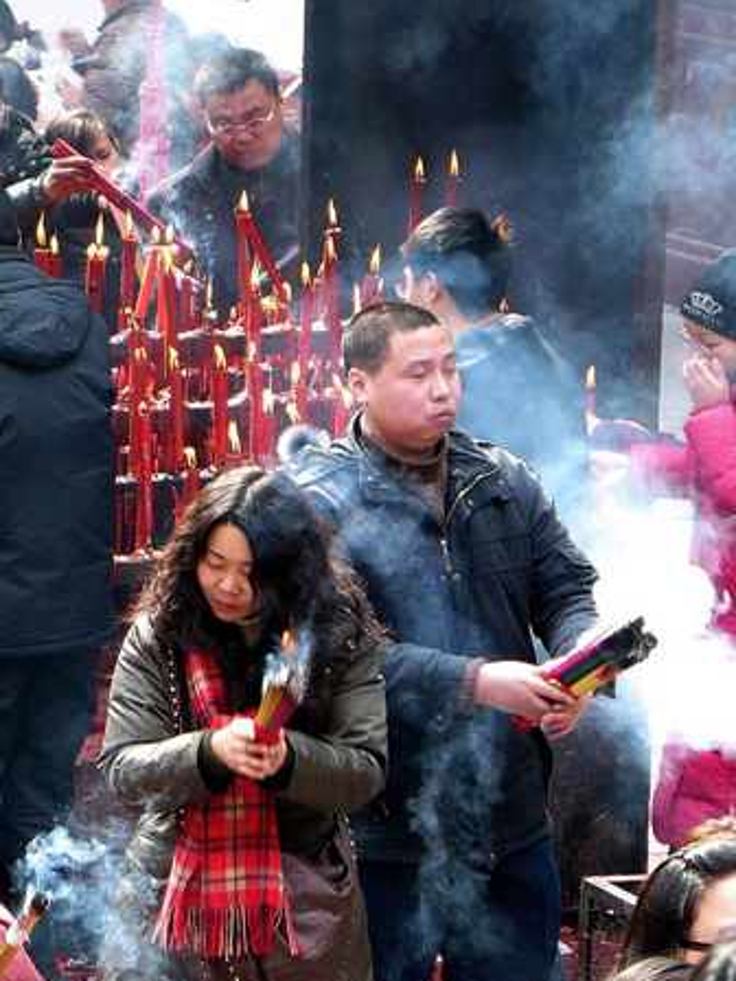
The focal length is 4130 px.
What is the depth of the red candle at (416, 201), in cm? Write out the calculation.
Opposite edges: (418, 157), (413, 232)
Actual span ≈ 22.0 cm
Span in the image = sqrt((418 - 413)^2 + (232 - 157)^2) = 75 px
Distance from the camera = focal length * actual span / span in the image = 4130 * 22.0 / 75 = 1211.5 cm
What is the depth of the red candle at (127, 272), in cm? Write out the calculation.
Opposite edges: (126, 216), (125, 329)
Actual span ≈ 32.8 cm
Span in the image = sqrt((126 - 125)^2 + (329 - 216)^2) = 113 px
Distance from the camera = focal length * actual span / span in the image = 4130 * 32.8 / 113 = 1198.8 cm
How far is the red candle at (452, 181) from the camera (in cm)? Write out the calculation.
Opposite edges: (455, 149), (450, 206)
Actual span ≈ 17.5 cm
Span in the image = sqrt((455 - 450)^2 + (206 - 149)^2) = 57 px
Distance from the camera = focal length * actual span / span in the image = 4130 * 17.5 / 57 = 1268.0 cm
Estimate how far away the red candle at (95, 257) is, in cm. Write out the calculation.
Opposite edges: (101, 213), (93, 309)
Actual span ≈ 27.5 cm
Span in the image = sqrt((101 - 93)^2 + (309 - 213)^2) = 96 px
Distance from the camera = focal length * actual span / span in the image = 4130 * 27.5 / 96 = 1183.1 cm
